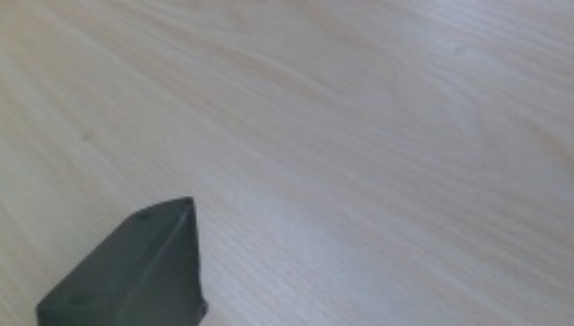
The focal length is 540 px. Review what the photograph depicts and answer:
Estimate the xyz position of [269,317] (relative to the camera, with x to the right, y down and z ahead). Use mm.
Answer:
(-5, 47, 164)

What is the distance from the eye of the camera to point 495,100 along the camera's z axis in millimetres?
201

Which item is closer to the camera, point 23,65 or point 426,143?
point 426,143

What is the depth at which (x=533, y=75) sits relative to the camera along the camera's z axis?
0.205m

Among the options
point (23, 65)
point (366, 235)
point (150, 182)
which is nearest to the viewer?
point (366, 235)

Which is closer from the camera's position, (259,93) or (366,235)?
(366,235)

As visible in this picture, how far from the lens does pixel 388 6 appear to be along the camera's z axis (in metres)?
0.256

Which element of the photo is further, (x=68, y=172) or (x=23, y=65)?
(x=23, y=65)

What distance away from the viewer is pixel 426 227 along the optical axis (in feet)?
0.562

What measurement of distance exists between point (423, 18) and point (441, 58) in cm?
3.0

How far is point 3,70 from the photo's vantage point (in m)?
0.293

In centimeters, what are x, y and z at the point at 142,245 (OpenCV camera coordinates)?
(-2.1, 1.2, 8.2)

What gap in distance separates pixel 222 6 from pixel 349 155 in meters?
0.130

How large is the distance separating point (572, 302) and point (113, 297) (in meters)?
0.128

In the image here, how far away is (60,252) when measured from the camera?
20.2 centimetres

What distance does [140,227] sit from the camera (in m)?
0.089

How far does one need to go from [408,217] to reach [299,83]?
0.085 metres

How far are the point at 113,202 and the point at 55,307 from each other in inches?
5.91

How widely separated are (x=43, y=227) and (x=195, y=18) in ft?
0.426

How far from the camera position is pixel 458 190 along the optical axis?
17.8 centimetres

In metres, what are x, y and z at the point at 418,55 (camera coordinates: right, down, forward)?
(0.056, -0.045, 0.227)

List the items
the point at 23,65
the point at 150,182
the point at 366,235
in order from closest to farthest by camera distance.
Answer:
the point at 366,235, the point at 150,182, the point at 23,65

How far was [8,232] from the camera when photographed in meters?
0.215
